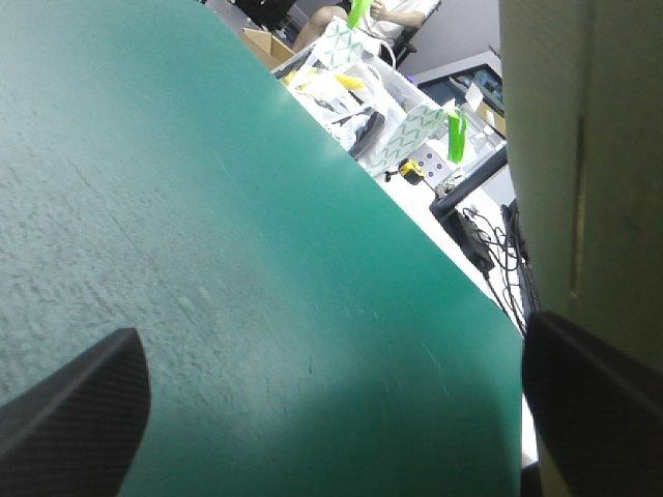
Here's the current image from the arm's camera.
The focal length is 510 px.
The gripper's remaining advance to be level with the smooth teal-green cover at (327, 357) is 24.3 cm.
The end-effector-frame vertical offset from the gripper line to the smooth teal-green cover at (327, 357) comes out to 17.3 cm down.
